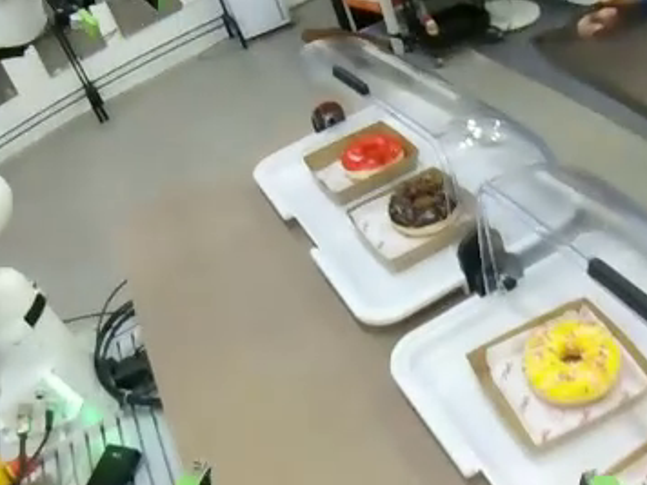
Quick one: depth of point (511, 425)?
0.57 metres.
Which one is less deep in the scene, point (460, 48) or point (173, 69)?
Point (460, 48).
Find the distance between point (480, 29) and point (460, 48).
0.14 metres.
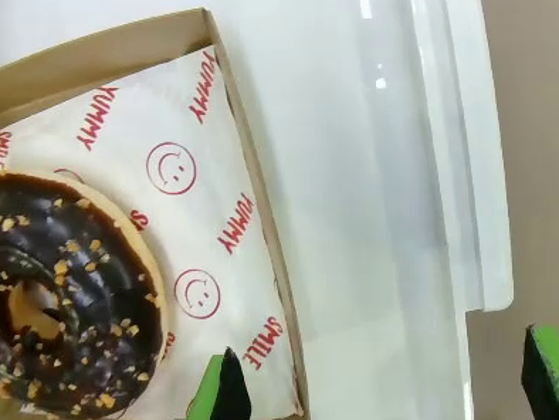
Quick one: depth of point (101, 169)?
0.17 metres.
Find the distance between point (351, 380) and point (50, 229).
0.12 metres.
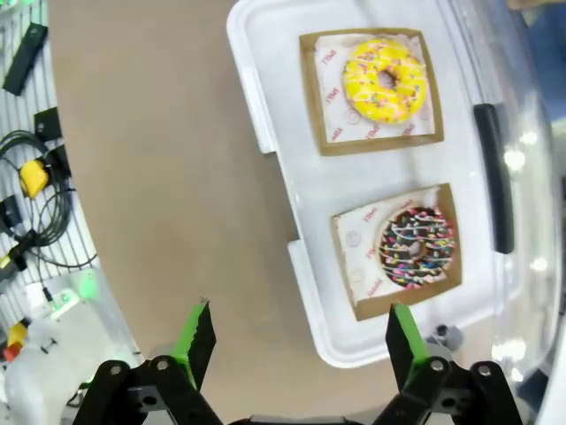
Quick one: depth of point (337, 397)?
0.41 metres.
Find the distance between point (337, 397) and point (291, 280).
0.20 metres.
